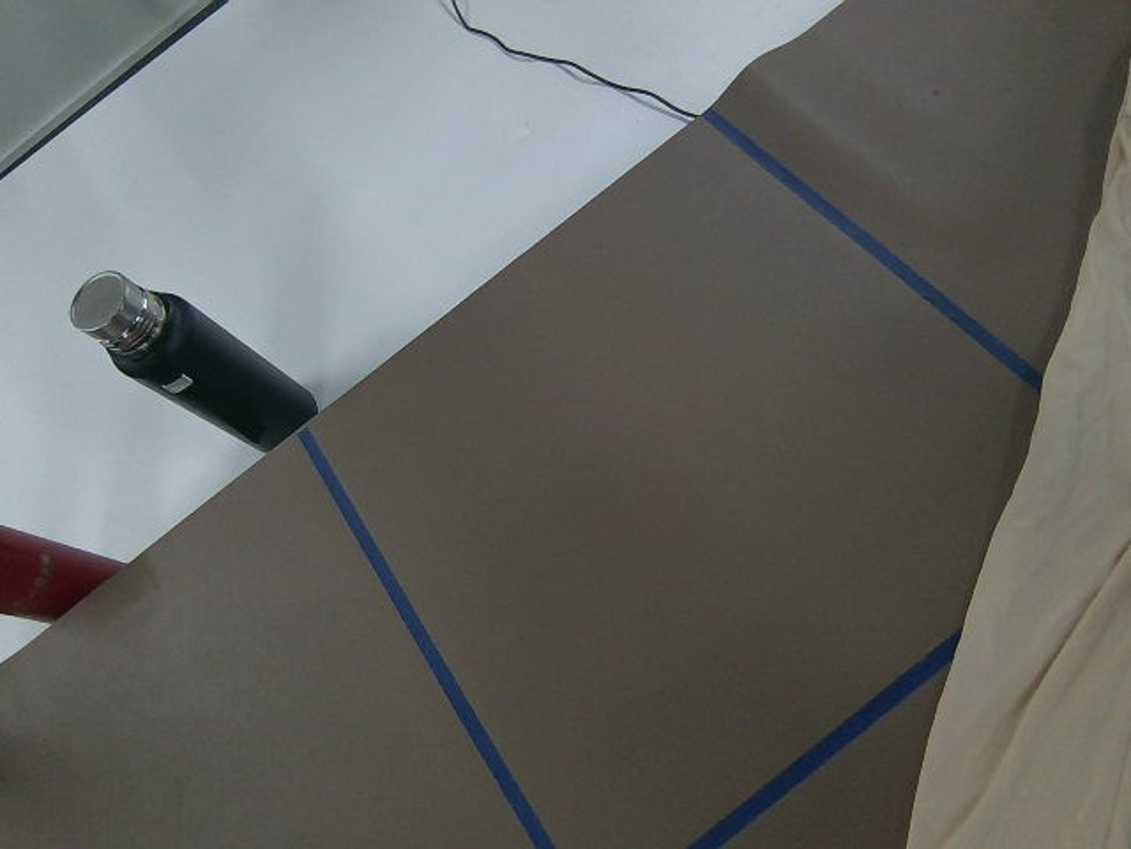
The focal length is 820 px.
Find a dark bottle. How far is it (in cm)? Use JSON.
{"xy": [159, 340], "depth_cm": 58.9}
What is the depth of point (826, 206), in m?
0.58
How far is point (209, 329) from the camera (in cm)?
62.9
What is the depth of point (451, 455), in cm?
59.4
